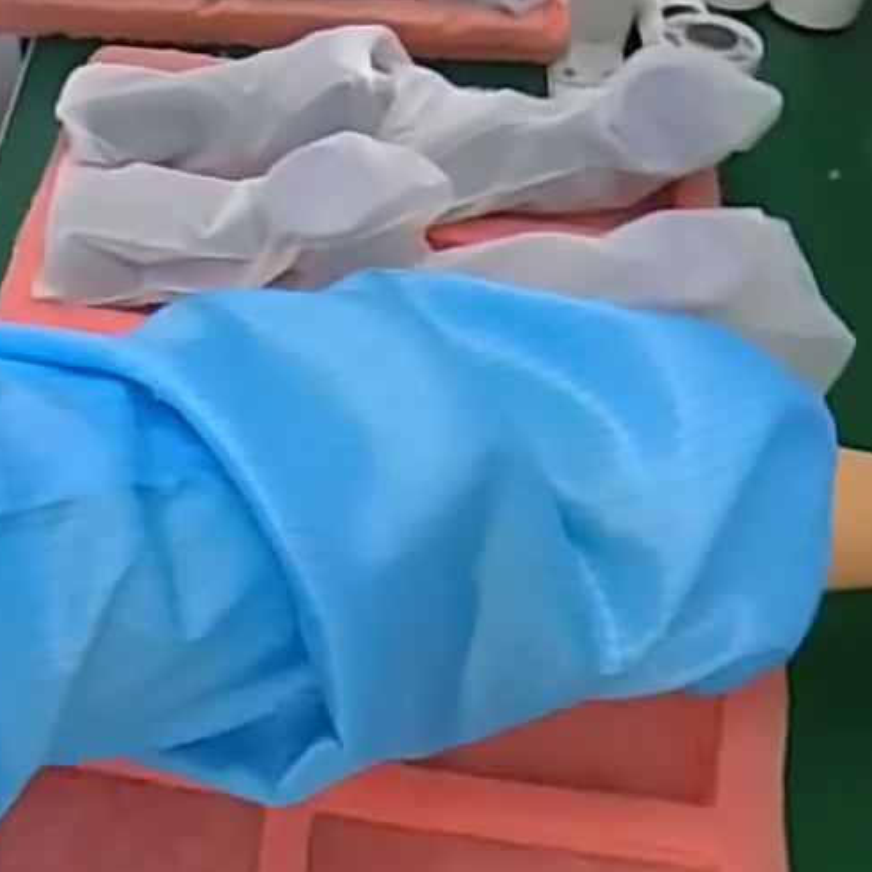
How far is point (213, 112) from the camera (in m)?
0.575
